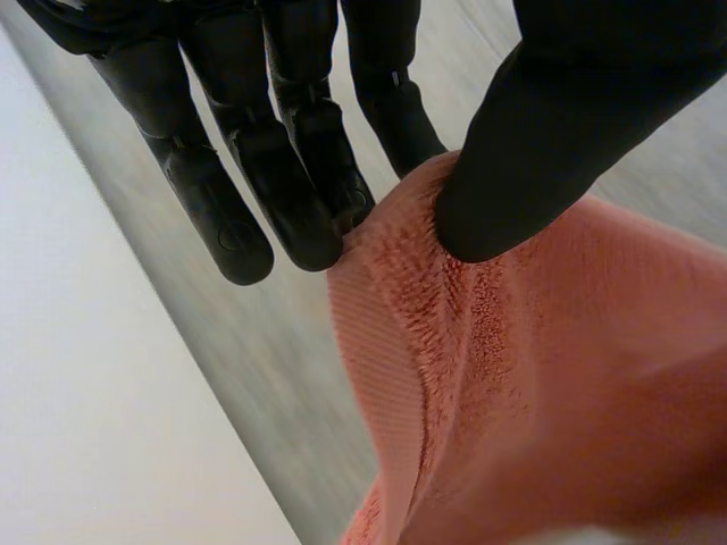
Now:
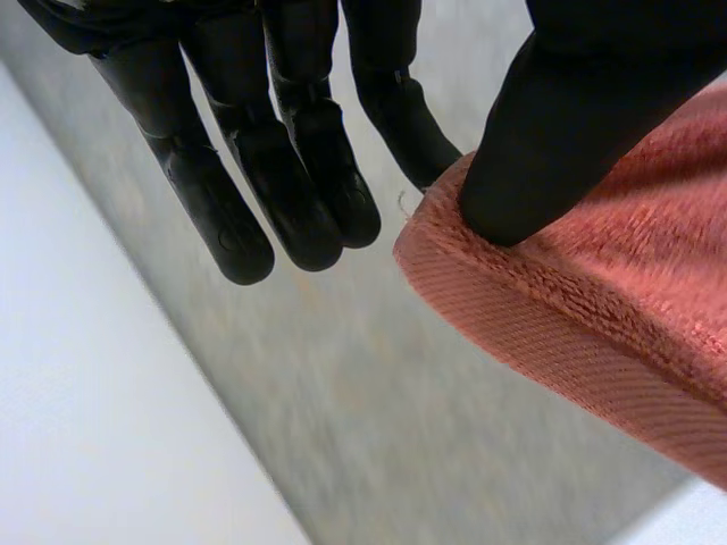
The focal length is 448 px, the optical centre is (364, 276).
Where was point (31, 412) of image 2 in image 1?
out of view
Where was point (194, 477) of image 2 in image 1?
[111, 381]
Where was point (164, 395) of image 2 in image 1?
[84, 284]
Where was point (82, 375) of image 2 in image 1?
out of view
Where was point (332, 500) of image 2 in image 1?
[291, 427]
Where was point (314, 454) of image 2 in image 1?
[271, 372]
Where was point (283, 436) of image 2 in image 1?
[236, 349]
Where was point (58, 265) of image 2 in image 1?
out of view
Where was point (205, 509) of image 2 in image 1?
[119, 419]
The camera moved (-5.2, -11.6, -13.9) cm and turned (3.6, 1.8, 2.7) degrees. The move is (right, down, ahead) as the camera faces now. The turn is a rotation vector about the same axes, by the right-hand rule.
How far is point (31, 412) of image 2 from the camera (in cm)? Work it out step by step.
In image 1: out of view, so can't triangulate
Depth by eye ≈ 50.6 cm
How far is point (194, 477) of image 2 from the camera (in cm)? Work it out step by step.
In image 1: (111, 381)
Lens distortion: small
Without the rotation = (111, 381) rotated by (-3.6, -1.8, -2.7) degrees = (93, 426)
Disparity in x = 93 - 194 = -101 px
Pixels from centre = 93 - 364 = -271 px
Depth = (focal length * move right - pixels from centre * move ahead) / disparity = (448 * (-5.2) - (-271) * (-13.9)) / (-101) = (-2329.6 - 3766.9) / (-101) = -6096.5 / (-101) = 60.4 cm
